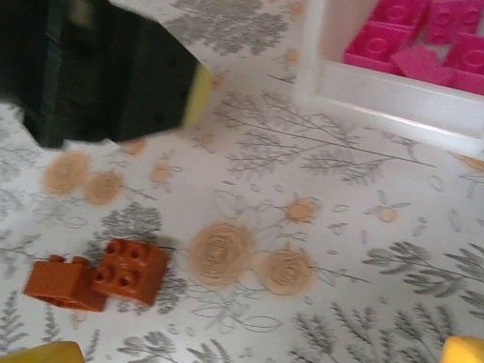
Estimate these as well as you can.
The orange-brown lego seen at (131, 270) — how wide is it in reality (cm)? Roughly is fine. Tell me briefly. Looks like 4 cm.
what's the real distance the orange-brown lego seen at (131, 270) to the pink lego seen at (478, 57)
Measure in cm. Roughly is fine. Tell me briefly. roughly 23 cm
